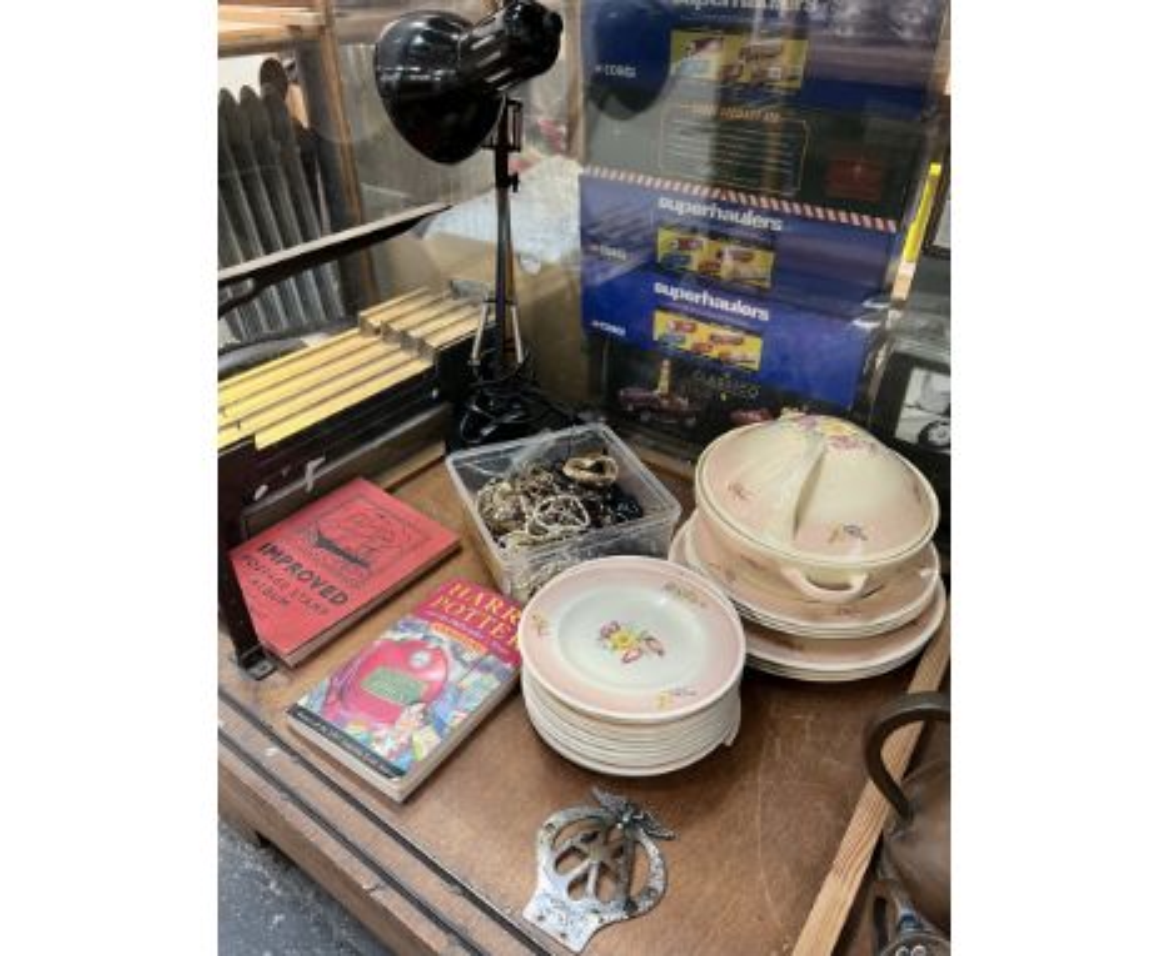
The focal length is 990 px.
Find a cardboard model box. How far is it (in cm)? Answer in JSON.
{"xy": [766, 151], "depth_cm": 92.5}
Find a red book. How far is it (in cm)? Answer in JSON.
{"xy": [334, 566], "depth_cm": 93.1}
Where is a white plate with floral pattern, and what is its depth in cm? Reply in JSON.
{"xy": [631, 639], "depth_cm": 79.4}
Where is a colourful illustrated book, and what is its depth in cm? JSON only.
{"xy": [416, 686], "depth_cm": 80.7}
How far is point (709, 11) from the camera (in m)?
0.899
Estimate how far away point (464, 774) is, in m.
0.765
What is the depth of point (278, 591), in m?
0.897
